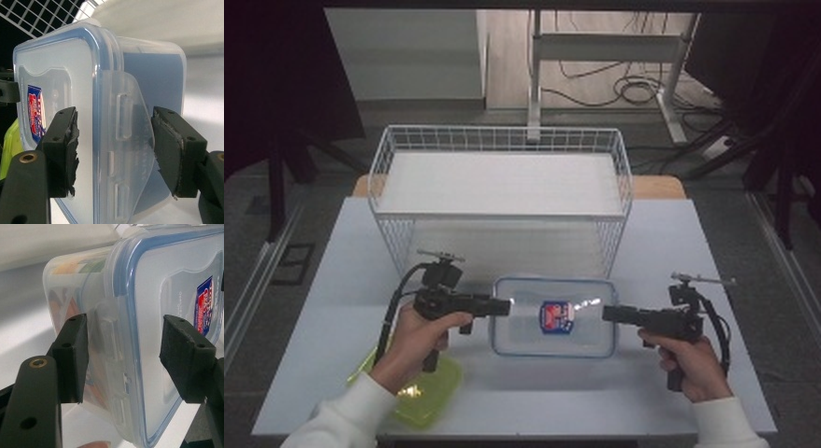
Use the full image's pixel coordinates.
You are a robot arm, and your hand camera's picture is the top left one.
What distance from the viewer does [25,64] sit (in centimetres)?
21.5

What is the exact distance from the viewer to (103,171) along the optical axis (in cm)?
8.9

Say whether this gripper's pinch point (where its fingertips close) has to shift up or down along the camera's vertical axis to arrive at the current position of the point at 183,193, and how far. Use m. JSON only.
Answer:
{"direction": "down", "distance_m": 0.024}

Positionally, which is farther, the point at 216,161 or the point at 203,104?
the point at 203,104

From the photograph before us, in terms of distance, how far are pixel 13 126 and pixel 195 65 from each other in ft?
1.262

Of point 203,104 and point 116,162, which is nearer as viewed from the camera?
point 116,162

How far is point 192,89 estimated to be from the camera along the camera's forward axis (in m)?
0.209

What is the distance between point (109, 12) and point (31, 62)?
267 millimetres

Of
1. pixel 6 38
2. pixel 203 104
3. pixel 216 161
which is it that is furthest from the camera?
pixel 6 38

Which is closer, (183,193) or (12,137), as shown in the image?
(183,193)

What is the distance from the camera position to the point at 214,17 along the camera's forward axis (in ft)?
0.678

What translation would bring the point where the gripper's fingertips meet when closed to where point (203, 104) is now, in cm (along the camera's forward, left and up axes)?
(8.2, -8.3, 1.4)

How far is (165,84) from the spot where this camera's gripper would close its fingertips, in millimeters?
39

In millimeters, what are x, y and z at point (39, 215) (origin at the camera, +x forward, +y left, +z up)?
(43, 16, -22)

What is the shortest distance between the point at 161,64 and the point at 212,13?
140 mm

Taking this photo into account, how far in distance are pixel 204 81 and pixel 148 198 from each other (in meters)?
0.131

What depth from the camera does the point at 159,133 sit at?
0.096 m

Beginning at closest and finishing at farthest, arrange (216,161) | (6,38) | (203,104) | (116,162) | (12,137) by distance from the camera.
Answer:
(216,161)
(116,162)
(203,104)
(12,137)
(6,38)

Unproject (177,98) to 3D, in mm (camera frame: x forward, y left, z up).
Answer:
(136, -43, 9)

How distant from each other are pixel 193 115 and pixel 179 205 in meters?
0.081

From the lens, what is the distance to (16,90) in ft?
0.752

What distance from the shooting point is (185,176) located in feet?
0.250

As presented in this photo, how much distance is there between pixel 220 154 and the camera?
73 millimetres

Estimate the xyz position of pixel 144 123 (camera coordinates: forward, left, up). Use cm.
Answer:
(9.9, -1.5, -0.6)

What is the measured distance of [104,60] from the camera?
84 mm

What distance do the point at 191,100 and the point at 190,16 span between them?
0.099 meters

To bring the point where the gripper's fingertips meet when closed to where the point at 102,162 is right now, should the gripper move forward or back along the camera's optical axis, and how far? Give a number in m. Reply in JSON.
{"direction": "back", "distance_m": 0.025}
